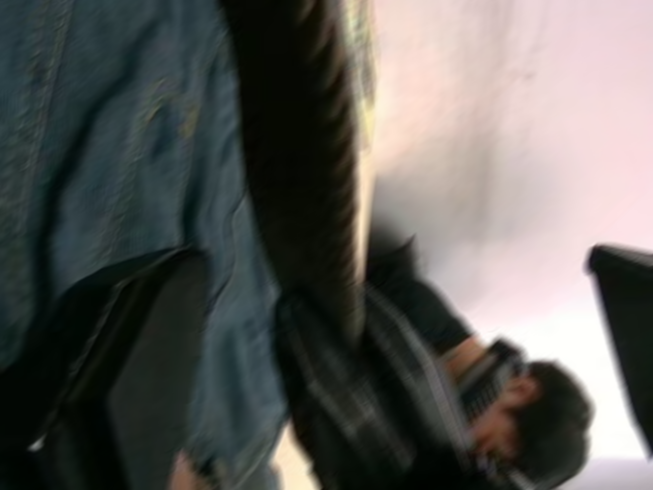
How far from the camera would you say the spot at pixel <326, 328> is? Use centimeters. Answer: I'd estimate 11.9 centimetres.
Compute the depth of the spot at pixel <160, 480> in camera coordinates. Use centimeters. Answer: Approximately 7.8 centimetres.
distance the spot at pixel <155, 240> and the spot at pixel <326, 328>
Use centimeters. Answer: The distance is about 12.5 centimetres.
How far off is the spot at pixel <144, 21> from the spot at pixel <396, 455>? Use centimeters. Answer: Close to 18.2 centimetres.
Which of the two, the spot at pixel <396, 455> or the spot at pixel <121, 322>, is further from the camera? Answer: the spot at pixel <396, 455>
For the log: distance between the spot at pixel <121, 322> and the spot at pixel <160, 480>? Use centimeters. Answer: Straight line: 2.3 centimetres.
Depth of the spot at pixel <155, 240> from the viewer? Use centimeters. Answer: The spot at pixel <155, 240> sits about 22.5 centimetres away.
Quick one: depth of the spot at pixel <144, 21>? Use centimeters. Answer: Somewhere near 22.6 centimetres.
